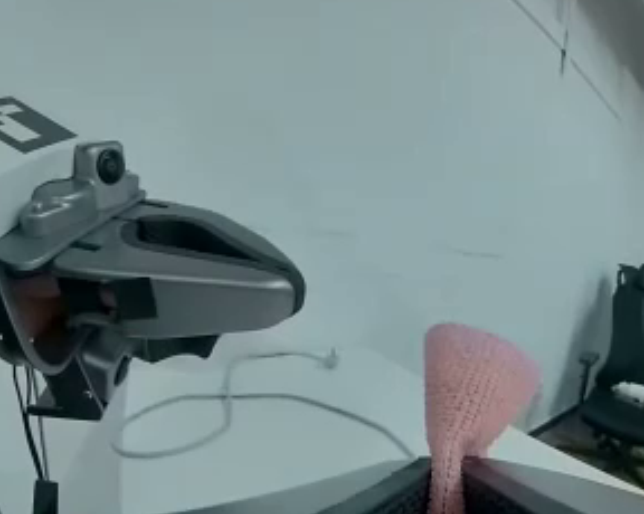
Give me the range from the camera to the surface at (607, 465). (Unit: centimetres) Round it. 117 centimetres
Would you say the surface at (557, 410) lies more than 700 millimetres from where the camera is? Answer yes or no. yes
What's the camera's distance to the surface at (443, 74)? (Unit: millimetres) 1004 millimetres
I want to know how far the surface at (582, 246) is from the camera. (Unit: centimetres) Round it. 151 centimetres
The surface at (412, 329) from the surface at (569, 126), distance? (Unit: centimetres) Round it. 131 centimetres
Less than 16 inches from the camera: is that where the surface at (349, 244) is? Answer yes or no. no
